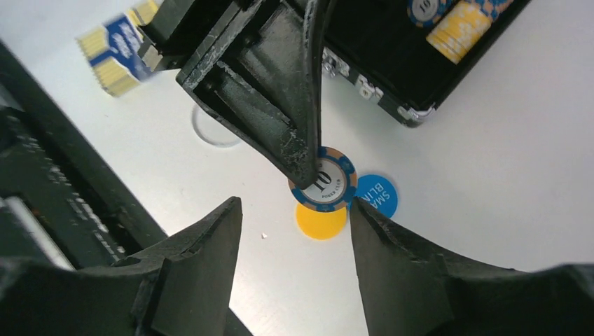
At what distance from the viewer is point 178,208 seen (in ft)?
1.002

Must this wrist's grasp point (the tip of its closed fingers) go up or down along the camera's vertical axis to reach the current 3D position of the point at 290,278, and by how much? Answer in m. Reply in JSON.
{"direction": "down", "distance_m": 0.090}

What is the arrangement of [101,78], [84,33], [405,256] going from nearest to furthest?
1. [405,256]
2. [101,78]
3. [84,33]

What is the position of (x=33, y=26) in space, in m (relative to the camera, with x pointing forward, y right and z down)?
(0.340, -0.302, -0.162)

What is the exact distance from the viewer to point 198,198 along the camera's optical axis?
306 mm

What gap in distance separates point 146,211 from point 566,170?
428 millimetres

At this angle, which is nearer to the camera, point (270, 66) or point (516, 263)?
point (270, 66)

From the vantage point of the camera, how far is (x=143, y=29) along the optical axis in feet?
0.400

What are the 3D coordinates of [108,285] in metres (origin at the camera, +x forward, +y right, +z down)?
(0.043, -0.028, 0.017)

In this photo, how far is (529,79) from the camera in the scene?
31.6cm

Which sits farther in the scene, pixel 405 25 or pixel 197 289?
pixel 405 25

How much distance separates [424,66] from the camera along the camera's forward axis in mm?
295

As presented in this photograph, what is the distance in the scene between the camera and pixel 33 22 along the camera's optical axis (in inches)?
13.44

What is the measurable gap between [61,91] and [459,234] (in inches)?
17.52

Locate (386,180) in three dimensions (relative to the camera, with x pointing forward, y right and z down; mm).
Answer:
(299, 86, 13)

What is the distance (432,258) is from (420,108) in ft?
0.770

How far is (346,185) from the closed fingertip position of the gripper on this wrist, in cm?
3.3

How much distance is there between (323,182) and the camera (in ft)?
0.552

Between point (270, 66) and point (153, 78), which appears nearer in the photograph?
point (270, 66)

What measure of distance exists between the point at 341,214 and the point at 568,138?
9.70 inches

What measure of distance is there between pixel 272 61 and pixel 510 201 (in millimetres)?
283

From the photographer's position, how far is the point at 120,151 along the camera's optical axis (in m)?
0.316

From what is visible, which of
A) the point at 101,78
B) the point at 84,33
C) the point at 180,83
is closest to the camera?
the point at 180,83

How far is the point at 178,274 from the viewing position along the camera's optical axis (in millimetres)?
68

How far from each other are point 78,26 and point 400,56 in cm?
35.7

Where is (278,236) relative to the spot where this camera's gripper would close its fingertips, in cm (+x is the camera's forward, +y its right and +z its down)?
(14.9, -1.9, 5.0)

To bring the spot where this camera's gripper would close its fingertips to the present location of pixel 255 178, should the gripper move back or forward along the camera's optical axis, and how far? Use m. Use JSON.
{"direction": "forward", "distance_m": 0.159}
